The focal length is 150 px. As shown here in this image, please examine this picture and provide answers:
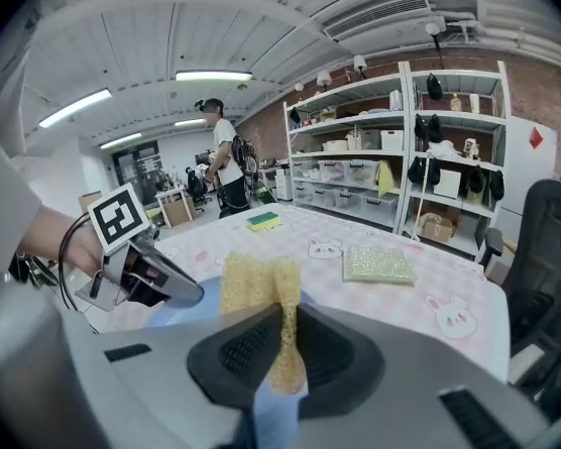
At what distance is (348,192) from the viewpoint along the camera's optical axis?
1.932m

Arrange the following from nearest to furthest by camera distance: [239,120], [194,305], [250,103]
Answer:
[194,305], [250,103], [239,120]

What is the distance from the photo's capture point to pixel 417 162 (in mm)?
1102

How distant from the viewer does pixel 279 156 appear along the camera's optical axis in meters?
3.732

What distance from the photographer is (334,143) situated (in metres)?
1.909

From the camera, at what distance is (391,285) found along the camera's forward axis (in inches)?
7.82

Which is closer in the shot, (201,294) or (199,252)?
(201,294)

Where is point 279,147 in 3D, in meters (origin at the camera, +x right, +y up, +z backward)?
(-0.029, 1.935, -3.607)

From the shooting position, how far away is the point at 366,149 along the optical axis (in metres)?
1.581

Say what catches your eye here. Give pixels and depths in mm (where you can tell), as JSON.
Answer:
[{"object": "sponge", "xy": [260, 290], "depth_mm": 105}, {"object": "person", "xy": [228, 161]}, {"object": "plate", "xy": [180, 315], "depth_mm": 184}]

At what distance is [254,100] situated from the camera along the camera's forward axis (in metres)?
3.706

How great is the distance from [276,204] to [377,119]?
1.711 metres

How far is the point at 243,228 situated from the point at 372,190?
1891mm

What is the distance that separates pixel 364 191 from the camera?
5.886 feet

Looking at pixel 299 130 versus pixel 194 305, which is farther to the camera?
pixel 299 130

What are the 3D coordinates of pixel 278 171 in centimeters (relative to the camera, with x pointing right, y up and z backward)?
(-3.9, 115.8, -318.9)

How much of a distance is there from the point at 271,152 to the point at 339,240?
4.132 metres

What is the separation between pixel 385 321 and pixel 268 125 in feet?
14.761
